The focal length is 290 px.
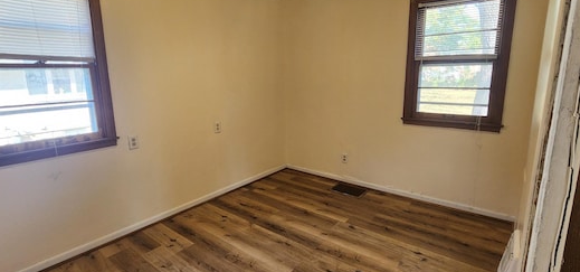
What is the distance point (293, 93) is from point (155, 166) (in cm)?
209

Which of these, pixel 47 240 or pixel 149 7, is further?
pixel 149 7

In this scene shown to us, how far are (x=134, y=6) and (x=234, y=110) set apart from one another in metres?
1.48

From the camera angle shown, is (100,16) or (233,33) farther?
(233,33)

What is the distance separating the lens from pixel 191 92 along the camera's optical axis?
9.65 ft

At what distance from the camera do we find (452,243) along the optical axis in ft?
8.14

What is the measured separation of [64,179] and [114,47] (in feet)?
3.62

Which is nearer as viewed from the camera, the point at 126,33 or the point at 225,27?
the point at 126,33

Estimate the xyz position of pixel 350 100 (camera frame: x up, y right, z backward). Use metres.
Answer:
(0.44, 0.73, -3.56)

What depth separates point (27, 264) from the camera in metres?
2.01

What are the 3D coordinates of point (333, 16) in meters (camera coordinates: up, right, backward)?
(1.45, 0.52, -3.50)

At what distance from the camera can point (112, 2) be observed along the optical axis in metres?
2.22

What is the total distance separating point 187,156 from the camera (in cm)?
300

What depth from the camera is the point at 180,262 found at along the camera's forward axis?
220cm

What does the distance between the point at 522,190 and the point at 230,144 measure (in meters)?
2.84

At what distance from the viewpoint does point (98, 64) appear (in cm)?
220

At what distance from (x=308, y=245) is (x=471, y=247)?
1.31 metres

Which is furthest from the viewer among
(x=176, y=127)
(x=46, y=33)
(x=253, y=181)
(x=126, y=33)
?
(x=253, y=181)

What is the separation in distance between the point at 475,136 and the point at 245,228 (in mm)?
2374

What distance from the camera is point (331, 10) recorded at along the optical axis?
350 cm

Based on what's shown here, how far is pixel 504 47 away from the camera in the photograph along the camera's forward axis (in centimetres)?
258

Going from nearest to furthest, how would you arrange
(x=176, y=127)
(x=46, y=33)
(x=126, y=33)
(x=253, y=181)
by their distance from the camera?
1. (x=46, y=33)
2. (x=126, y=33)
3. (x=176, y=127)
4. (x=253, y=181)

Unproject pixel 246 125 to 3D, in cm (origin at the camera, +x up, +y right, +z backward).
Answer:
(13, -56, -365)
